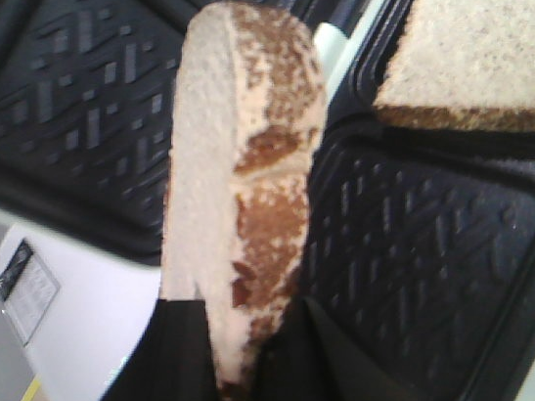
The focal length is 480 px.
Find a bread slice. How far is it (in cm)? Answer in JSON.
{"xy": [250, 108], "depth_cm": 7.8}
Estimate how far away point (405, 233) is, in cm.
21.7
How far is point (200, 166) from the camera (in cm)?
10.7
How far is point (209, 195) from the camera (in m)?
0.10
